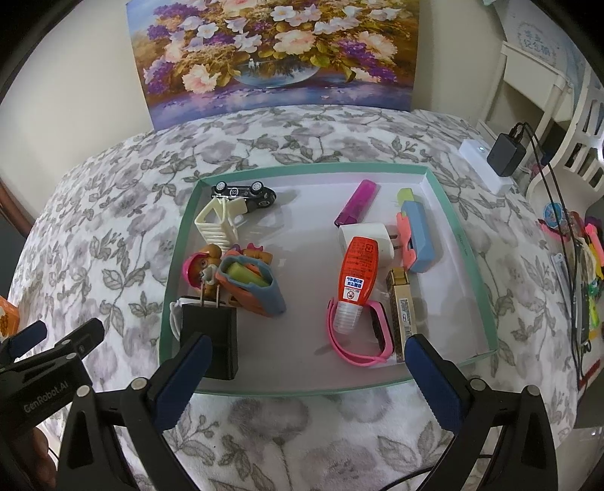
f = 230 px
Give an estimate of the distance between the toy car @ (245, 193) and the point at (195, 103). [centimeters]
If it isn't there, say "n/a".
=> 35.9 centimetres
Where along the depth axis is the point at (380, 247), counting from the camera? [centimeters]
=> 19.7 centimetres
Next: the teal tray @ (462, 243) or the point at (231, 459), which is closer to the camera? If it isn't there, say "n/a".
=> the point at (231, 459)
